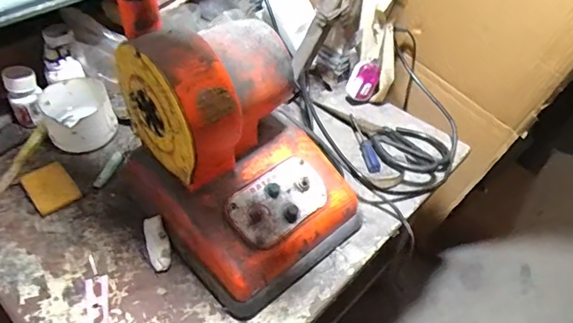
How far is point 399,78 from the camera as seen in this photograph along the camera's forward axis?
74.6cm

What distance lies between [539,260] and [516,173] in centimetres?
24.0

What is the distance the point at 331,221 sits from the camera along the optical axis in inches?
19.33

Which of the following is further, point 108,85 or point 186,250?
point 108,85

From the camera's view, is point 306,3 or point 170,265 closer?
point 170,265

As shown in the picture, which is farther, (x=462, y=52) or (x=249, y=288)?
(x=462, y=52)

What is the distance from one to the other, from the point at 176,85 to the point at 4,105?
419mm

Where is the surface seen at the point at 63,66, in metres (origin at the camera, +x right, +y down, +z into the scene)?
(-0.313, -0.134, 0.618)

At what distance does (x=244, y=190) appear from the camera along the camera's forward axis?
460 millimetres

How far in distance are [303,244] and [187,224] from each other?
12.7 cm

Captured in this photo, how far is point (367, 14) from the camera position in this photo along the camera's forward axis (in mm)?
643

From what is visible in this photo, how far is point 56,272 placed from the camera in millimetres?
483

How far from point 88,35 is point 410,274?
0.732 metres

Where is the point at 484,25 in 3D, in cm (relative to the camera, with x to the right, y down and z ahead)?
(28.4, -19.6, 63.3)

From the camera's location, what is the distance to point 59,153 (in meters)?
0.598

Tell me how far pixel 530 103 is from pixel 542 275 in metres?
0.495

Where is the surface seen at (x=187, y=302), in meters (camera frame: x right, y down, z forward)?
(-0.105, 0.150, 0.468)

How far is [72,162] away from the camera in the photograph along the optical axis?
58.6 cm

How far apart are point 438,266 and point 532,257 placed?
0.223m

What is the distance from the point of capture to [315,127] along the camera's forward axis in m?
0.639

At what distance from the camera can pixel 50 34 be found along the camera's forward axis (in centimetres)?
62.7

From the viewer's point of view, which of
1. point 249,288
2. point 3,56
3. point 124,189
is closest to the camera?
point 249,288

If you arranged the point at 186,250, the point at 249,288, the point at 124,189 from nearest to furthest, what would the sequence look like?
the point at 249,288, the point at 186,250, the point at 124,189
